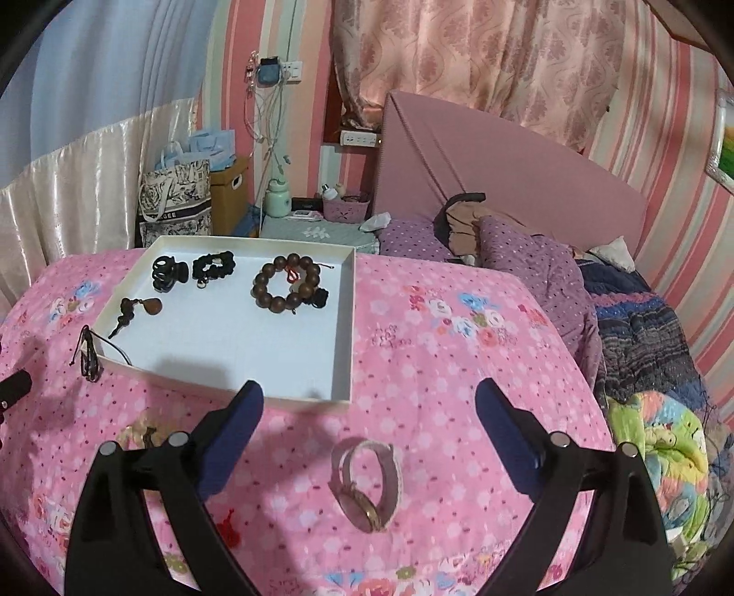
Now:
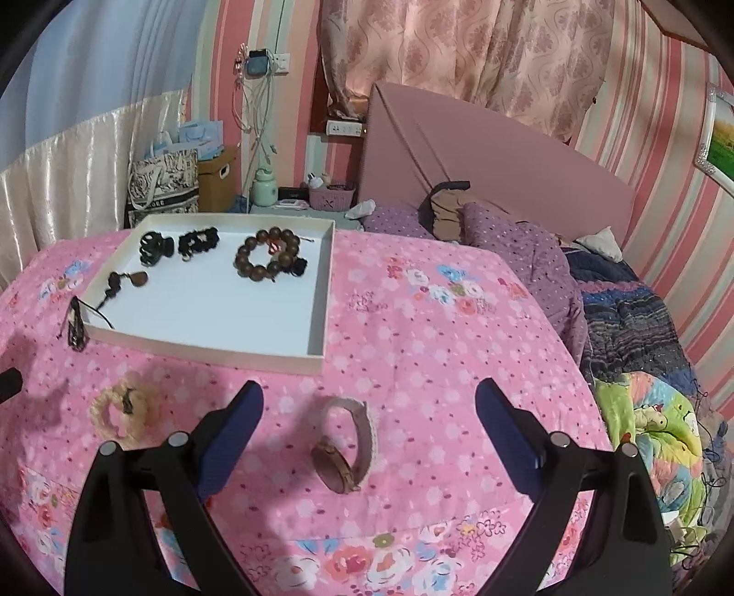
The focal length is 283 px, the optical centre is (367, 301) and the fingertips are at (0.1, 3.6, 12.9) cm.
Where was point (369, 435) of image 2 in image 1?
[395, 477]
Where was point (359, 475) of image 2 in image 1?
[384, 514]
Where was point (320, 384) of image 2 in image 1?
[345, 425]
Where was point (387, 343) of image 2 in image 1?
[411, 381]
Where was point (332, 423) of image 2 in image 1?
[357, 464]
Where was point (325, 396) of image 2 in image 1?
[350, 437]
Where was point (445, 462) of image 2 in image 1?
[465, 499]
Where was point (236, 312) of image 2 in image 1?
[256, 347]
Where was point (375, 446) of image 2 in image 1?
[401, 487]
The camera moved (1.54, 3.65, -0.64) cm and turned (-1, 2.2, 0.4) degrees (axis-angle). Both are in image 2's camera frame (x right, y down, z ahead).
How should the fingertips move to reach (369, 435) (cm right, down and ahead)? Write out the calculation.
Match in image 1: (395, 477)
Lens distortion: too large to triangulate
Depth by eye ≈ 22.2 cm
Right of the camera ≈ 0.2 cm
Down from the camera ≈ 11.5 cm
From the fingertips = (right, down, depth) − fingertips = (0.2, 11.5, 22.2) − (0.1, 3.6, 12.9) = (0.1, 7.9, 9.3) cm
Would the fingertips close on that exact spot? no
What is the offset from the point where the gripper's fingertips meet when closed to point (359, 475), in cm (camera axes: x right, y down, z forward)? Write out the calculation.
Match in image 1: (384, 514)
Lens distortion: too large to triangulate
Depth by eye ≈ 19.9 cm
Right of the camera ≈ -0.7 cm
Down from the camera ≈ 14.2 cm
From the fingertips = (right, down, depth) − fingertips = (-0.7, 14.2, 19.9) − (0.1, 3.6, 12.9) = (-0.8, 10.6, 7.0) cm
Would the fingertips close on that exact spot? no
